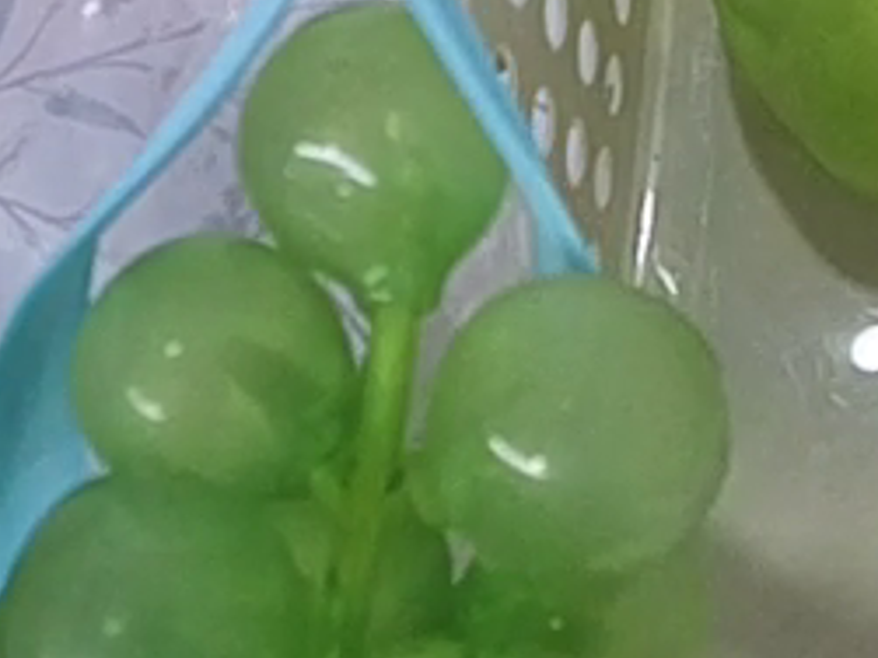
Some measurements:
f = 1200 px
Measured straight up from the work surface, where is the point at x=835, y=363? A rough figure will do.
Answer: Its height is 0 inches.
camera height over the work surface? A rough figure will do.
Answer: The camera is at 8 inches.
